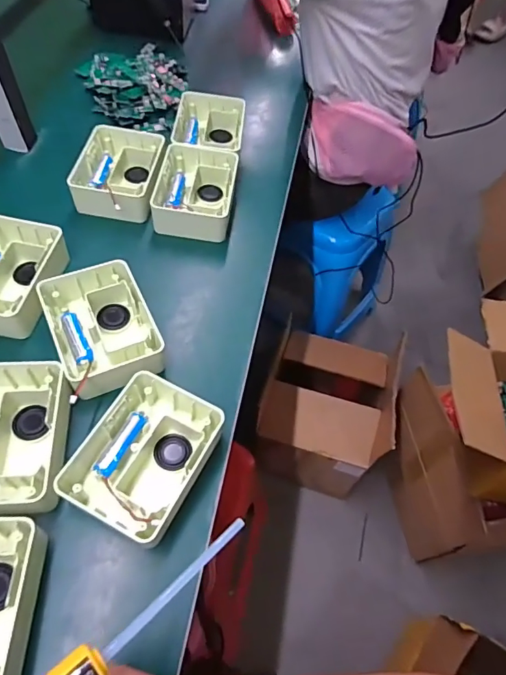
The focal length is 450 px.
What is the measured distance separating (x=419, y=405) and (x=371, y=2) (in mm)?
742

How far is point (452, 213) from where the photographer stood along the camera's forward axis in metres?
2.108

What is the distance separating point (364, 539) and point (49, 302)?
0.982m

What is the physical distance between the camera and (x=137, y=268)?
0.667 metres

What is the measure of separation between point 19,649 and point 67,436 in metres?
0.190

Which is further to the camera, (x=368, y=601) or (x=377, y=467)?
(x=377, y=467)

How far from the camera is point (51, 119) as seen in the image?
76.9 centimetres

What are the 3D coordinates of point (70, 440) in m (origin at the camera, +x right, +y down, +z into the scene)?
(-0.192, 0.108, 0.468)

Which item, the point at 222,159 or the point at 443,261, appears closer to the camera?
the point at 222,159

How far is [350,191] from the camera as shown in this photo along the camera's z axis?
38.52 inches

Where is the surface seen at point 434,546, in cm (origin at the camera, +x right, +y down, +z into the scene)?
(41.2, 47.6, 101.1)

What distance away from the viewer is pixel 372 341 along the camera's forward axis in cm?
146.6

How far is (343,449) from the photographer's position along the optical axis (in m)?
1.003

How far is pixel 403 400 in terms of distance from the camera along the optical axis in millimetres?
1055

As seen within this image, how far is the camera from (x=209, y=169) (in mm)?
686

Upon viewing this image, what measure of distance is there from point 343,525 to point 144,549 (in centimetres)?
85.6

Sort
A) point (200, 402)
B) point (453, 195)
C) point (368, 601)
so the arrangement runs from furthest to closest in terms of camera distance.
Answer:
point (453, 195) → point (368, 601) → point (200, 402)

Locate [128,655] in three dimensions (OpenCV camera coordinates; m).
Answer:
(-0.101, 0.258, 0.356)

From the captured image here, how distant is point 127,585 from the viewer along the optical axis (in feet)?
1.310

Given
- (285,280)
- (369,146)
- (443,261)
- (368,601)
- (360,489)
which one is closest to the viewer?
(369,146)

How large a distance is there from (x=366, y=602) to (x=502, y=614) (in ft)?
0.982

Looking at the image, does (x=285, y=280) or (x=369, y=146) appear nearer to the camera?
(x=369, y=146)

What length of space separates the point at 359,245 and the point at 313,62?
40.8 cm
